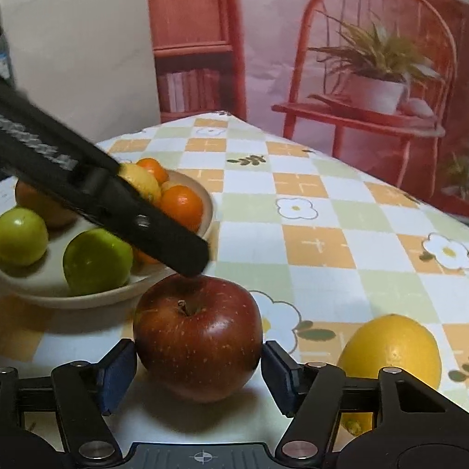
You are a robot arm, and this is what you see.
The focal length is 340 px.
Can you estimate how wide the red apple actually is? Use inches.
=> 2.0 in
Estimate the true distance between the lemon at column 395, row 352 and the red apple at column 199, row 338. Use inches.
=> 3.5 in
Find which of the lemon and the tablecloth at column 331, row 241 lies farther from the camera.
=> the tablecloth
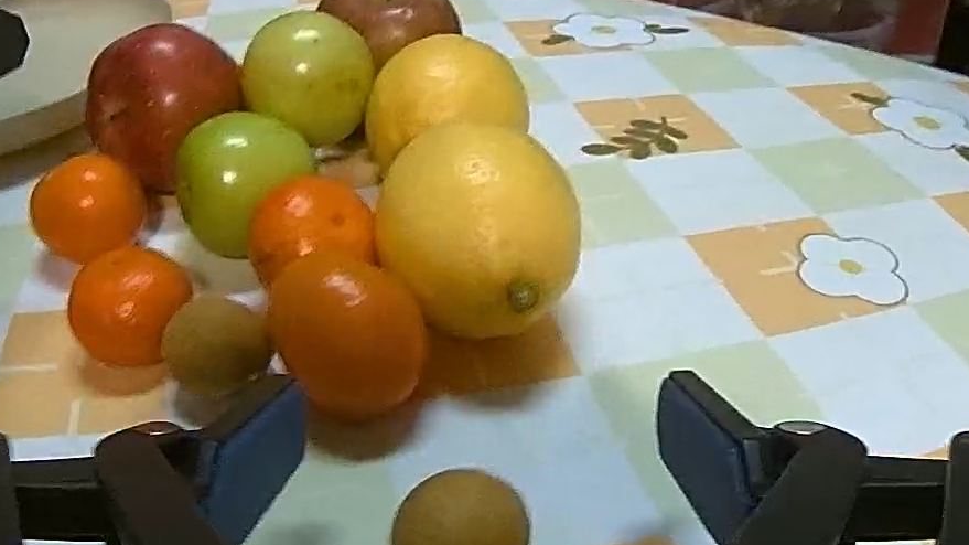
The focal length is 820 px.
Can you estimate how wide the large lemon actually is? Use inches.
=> 2.0 in
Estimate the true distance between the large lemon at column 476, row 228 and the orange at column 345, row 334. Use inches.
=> 1.7 in
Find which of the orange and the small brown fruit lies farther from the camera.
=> the orange
